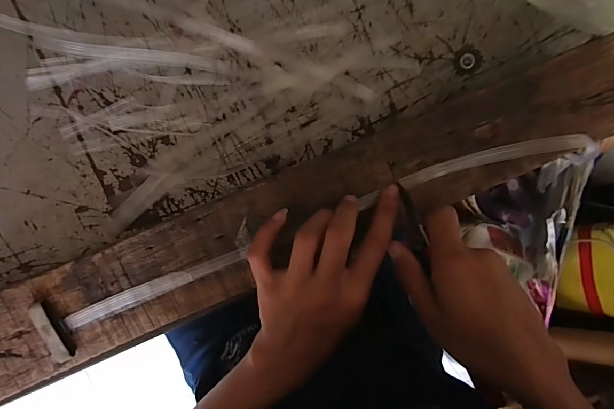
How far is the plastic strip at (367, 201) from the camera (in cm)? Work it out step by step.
Edges: (63, 319), (588, 138)
Real size: about 38.7 cm
Size in the image = sqrt((588 - 63)^2 + (319 - 138)^2) = 555 px
Focal length: about 380 px
Distance = focal length * real size / size in the image = 380 * 38.7 / 555 = 26.5 cm
